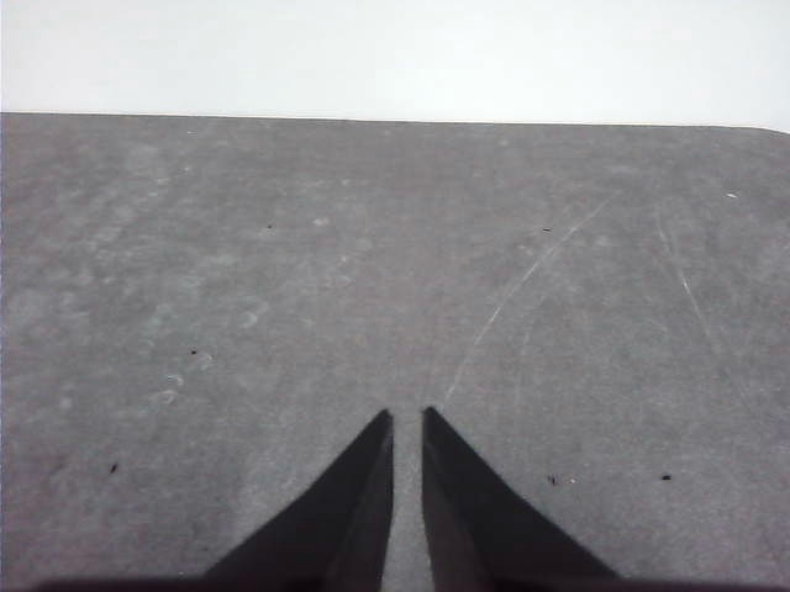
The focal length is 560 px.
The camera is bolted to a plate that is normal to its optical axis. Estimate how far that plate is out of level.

56 deg

